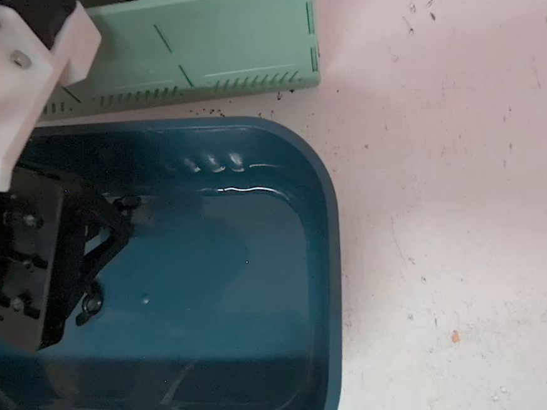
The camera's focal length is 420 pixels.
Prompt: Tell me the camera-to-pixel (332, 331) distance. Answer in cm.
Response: 18.9 centimetres

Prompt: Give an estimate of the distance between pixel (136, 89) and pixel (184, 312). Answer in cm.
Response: 14.1 centimetres

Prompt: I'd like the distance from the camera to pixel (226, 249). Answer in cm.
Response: 27.0 centimetres

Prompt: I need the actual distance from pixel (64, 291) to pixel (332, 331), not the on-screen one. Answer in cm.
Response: 11.8 centimetres

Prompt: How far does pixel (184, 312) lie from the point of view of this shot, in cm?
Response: 26.5 centimetres

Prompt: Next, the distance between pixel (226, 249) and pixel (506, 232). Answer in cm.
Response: 17.3 centimetres

